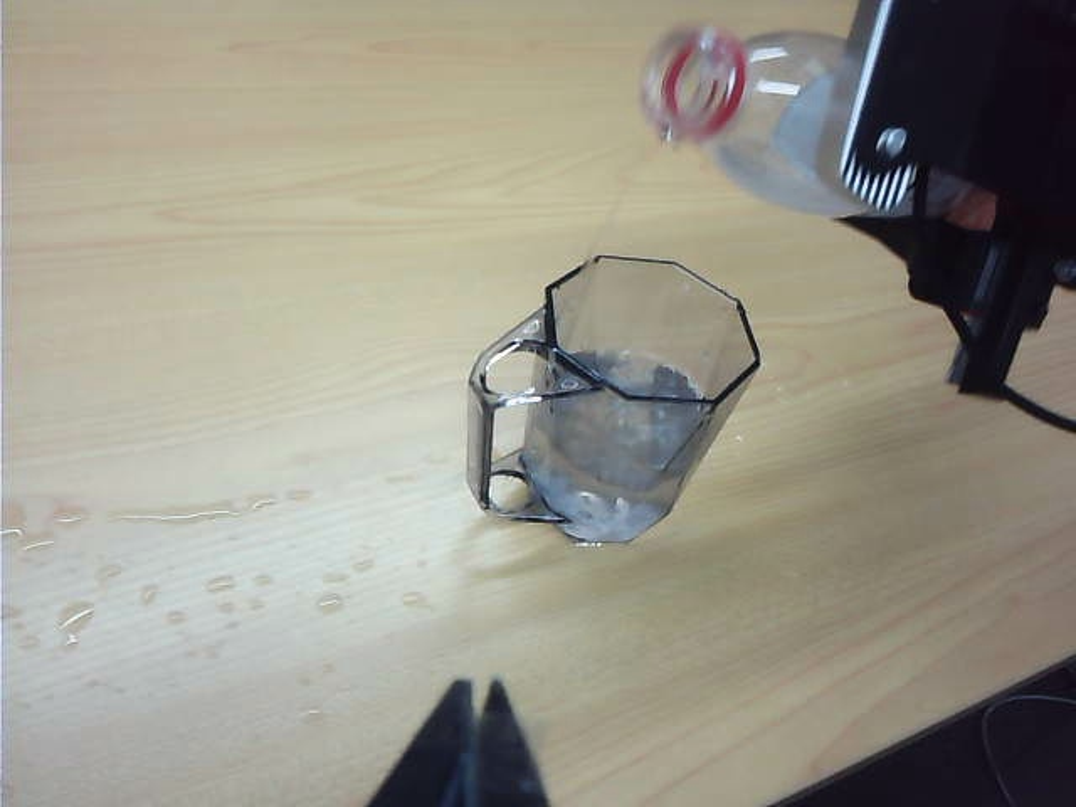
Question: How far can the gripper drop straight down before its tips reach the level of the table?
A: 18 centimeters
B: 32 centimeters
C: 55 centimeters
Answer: A

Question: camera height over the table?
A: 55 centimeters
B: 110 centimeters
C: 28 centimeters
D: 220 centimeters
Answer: C

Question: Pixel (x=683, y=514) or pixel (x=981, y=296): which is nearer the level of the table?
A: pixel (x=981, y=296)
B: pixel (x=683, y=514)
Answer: B

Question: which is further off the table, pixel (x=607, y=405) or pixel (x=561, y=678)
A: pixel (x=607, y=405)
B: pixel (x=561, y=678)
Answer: A

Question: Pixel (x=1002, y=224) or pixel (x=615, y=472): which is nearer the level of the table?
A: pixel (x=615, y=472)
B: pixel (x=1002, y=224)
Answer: A

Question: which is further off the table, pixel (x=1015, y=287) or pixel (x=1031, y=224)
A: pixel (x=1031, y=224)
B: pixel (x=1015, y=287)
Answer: A

